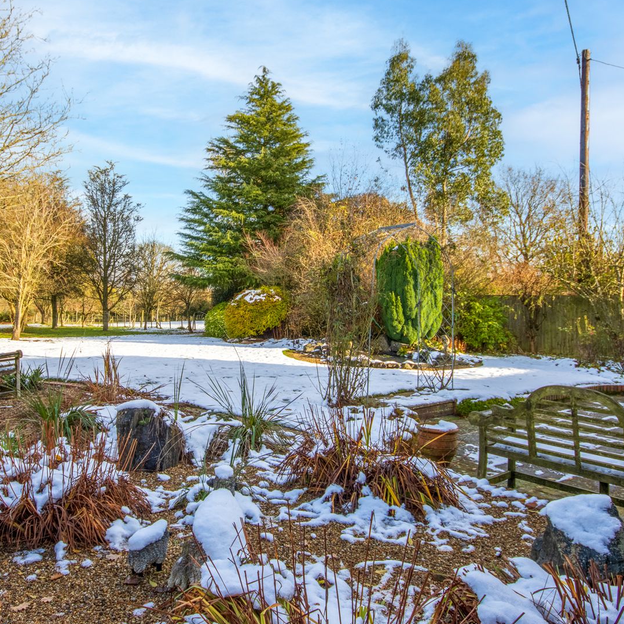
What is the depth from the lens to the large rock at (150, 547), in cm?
244.5
